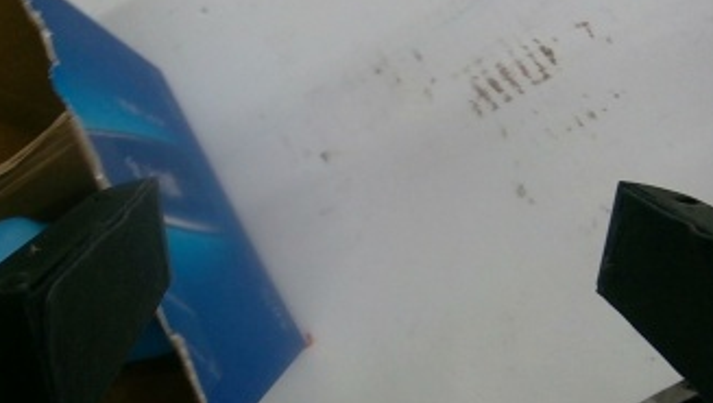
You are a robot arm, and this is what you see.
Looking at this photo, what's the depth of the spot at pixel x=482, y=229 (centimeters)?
34.3 centimetres
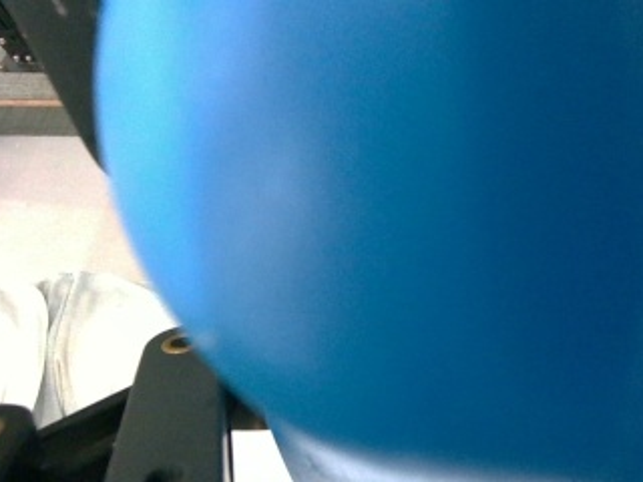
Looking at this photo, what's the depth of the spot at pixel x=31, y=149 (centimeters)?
128.7 centimetres
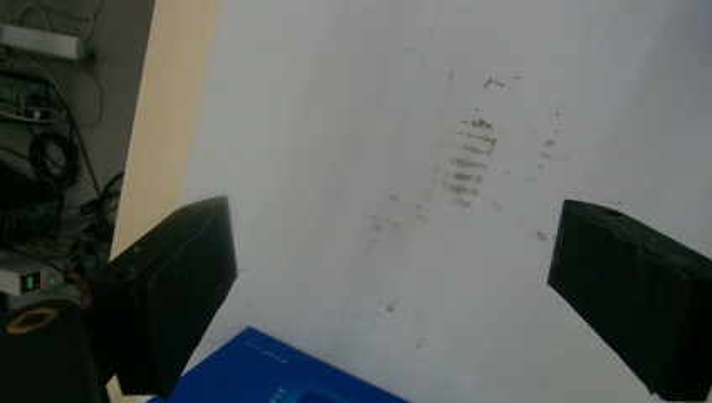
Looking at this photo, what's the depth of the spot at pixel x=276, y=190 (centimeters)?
35.1 centimetres
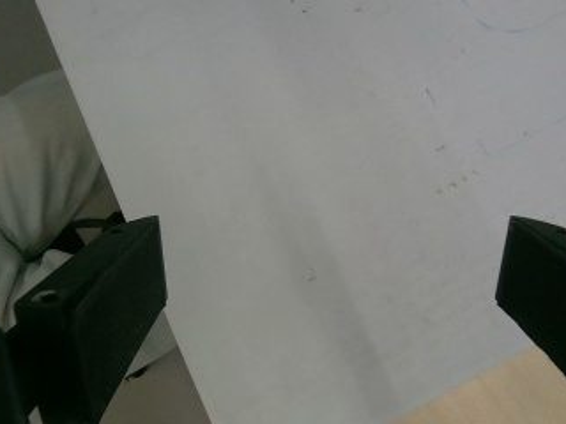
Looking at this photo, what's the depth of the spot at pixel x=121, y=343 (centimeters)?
7.5 centimetres
